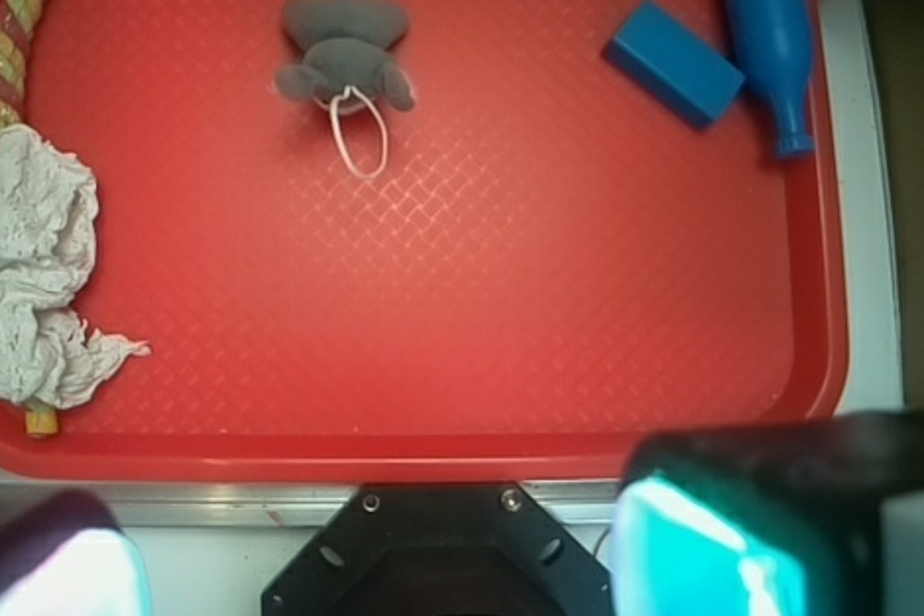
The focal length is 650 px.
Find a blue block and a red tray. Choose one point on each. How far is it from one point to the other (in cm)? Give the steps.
Blue block: pixel (675, 63), depth ≈ 30.6 cm
Red tray: pixel (380, 349), depth ≈ 30.7 cm
Difference across the image ≈ 19.7 cm
Depth difference = 30.7 - 30.6 = 0.1 cm
Straight-line distance = sqrt(difference across the image^2 + depth difference^2) = sqrt(19.7^2 + 0.1^2) = 19.7 cm
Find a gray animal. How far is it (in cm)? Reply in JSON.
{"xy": [345, 46], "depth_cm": 29.2}
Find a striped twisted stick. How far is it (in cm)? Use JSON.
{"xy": [16, 22], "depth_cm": 30.7}
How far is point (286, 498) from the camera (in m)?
0.31
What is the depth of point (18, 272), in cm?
28.4
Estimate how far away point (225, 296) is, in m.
0.31
